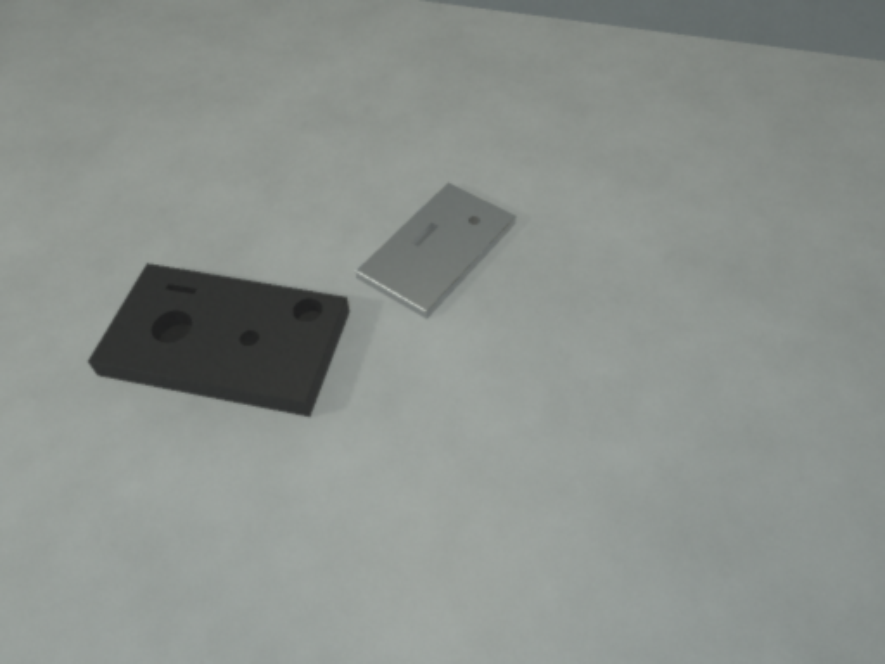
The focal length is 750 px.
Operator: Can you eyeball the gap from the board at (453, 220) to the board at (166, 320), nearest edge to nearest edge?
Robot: 0.026 m.
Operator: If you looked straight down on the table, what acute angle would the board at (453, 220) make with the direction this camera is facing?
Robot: 38 deg.
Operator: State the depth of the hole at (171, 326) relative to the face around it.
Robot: 0.015 m.
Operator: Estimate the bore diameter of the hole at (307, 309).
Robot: 0.020 m.
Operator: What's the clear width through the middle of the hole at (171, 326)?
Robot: 0.027 m.
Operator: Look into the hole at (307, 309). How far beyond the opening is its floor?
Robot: 0.014 m.
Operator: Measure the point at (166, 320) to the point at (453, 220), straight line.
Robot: 0.215 m.
